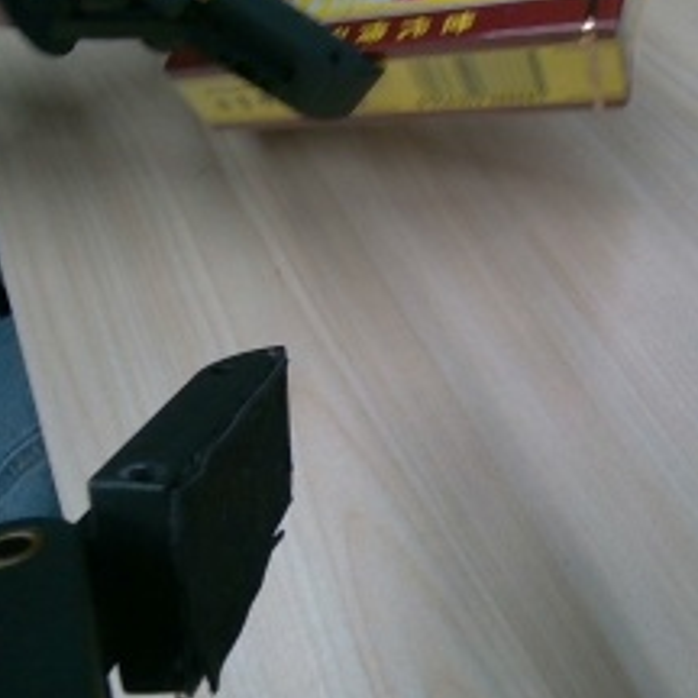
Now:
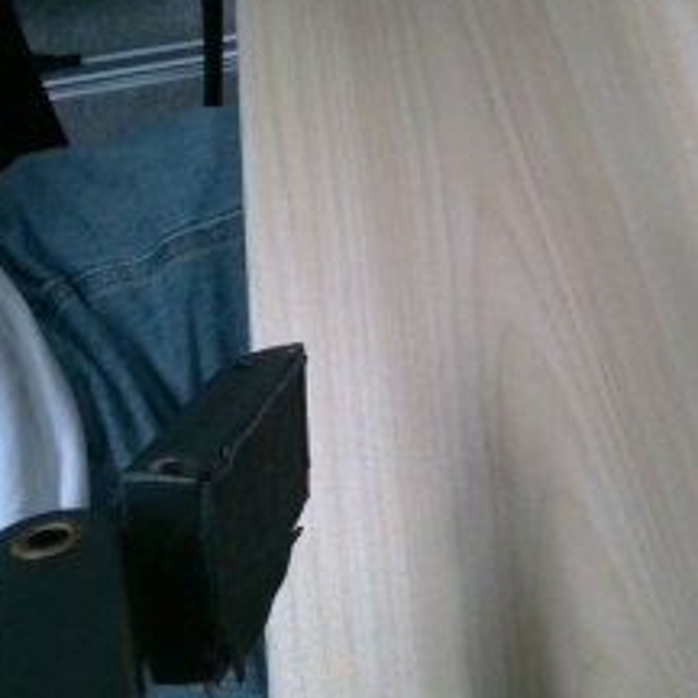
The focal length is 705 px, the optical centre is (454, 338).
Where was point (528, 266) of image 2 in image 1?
[342, 433]
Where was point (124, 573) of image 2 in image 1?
on the gripper
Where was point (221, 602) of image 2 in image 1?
on the gripper
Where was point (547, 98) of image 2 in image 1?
[327, 249]
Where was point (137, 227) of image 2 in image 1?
out of view
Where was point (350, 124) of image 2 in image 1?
[139, 328]
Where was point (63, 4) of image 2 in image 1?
out of view
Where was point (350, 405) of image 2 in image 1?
hidden
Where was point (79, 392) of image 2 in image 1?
out of view
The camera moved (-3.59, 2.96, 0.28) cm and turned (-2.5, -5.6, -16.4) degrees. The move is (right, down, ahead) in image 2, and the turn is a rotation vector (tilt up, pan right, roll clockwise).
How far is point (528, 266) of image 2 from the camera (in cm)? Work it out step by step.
Match in image 1: (342, 433)
Lens distortion: small
With the camera's turn undone = (342, 433) rotated by (2.5, 5.6, 16.4) degrees = (394, 376)
Disparity in x = 394 - 528 = -134 px
Pixels from centre = 394 - 454 = -60 px
Depth = (focal length * move right - pixels from centre * move ahead) / disparity = (705 * (-3.59) - (-60) * 0.28) / (-134) = (-2530.95 - (-16.8)) / (-134) = -2514.15 / (-134) = 18.8 cm
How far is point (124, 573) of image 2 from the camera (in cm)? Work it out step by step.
Match in image 1: it moves with the camera, so can't triangulate
Depth ≈ 6.2 cm
